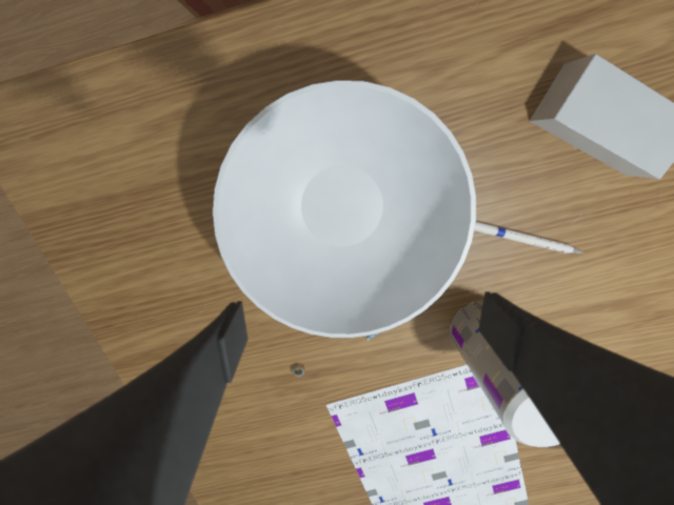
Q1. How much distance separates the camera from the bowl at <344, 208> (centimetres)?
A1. 29.2

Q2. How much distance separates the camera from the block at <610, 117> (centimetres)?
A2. 24.2

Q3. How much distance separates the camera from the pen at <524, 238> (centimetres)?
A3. 30.1

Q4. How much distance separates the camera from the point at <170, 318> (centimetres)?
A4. 33.3

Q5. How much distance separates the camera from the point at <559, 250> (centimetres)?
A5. 30.8

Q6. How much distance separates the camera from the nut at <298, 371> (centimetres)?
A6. 35.8

